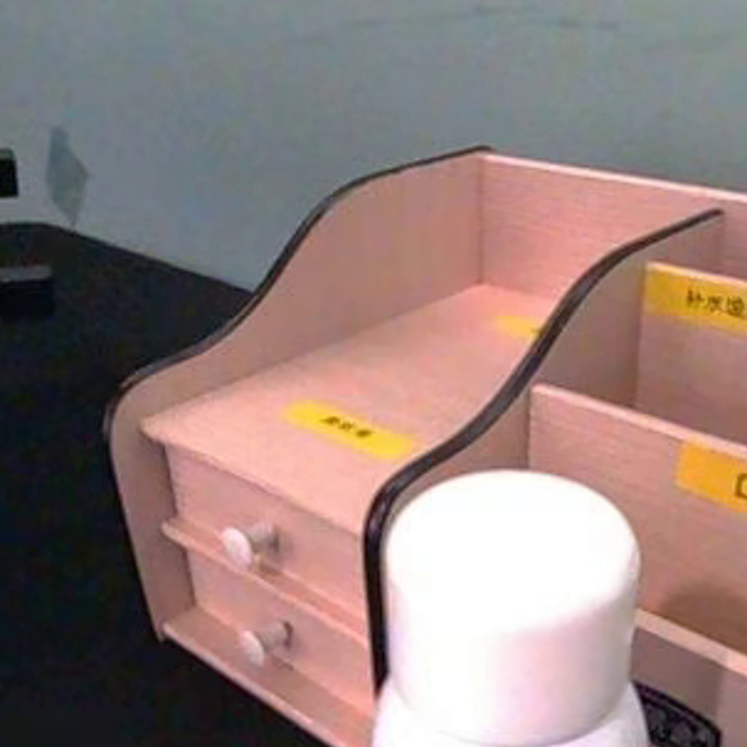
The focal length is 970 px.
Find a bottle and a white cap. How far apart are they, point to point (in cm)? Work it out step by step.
Bottle: at (511, 728), depth ≈ 13.1 cm
White cap: at (511, 568), depth ≈ 12.7 cm
Gap in the image plane ≈ 2.2 cm
Depth gap = 13.1 - 12.7 = 0.4 cm
Distance = √(gap in the image plane² + depth gap²) = √(2.2² + 0.4²) = 2.2 cm
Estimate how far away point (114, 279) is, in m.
0.692
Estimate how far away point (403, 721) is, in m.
0.144
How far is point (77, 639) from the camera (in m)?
0.345
